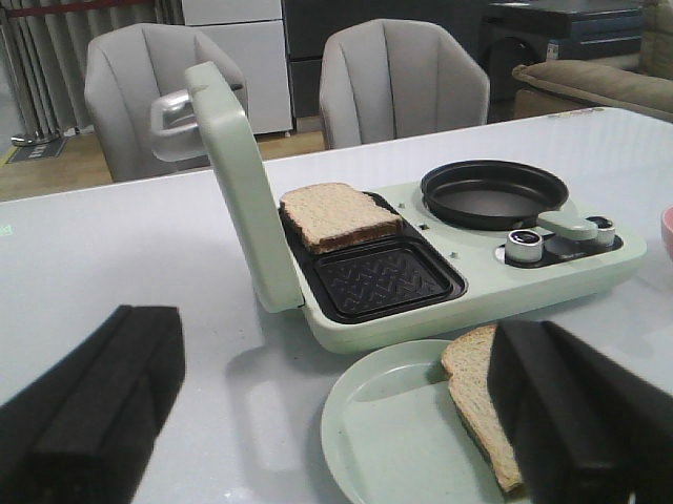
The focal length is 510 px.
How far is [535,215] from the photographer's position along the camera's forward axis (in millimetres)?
542

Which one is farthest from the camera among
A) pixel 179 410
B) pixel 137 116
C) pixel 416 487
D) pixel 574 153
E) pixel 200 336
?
pixel 137 116

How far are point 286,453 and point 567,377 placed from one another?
0.338 meters

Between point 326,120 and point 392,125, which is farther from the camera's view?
point 392,125

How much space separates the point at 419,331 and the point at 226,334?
0.629 feet

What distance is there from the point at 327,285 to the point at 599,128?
0.782m

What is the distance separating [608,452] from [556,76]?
6.221 feet

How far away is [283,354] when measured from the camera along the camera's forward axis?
479 mm

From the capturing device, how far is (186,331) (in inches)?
20.49

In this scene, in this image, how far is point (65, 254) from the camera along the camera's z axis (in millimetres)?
676

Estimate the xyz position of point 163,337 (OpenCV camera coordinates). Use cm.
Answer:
(-3.2, 2.0, 9.4)

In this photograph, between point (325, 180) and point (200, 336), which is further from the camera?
point (325, 180)

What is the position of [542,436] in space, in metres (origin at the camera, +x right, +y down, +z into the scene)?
(0.032, 0.033, 0.082)

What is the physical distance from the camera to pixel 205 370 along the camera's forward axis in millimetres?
468

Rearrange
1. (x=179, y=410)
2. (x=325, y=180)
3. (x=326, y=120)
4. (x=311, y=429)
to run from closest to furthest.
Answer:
(x=311, y=429), (x=179, y=410), (x=325, y=180), (x=326, y=120)

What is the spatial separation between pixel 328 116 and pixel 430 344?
0.962m

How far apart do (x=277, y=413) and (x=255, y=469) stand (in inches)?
2.03

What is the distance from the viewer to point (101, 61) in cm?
150.2

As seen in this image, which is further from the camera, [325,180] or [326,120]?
[326,120]

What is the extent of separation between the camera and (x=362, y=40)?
1.406m

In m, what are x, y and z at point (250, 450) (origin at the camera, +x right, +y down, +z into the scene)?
(-0.065, 0.167, 0.389)

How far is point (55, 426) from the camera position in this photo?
7.1cm

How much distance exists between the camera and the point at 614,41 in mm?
2096
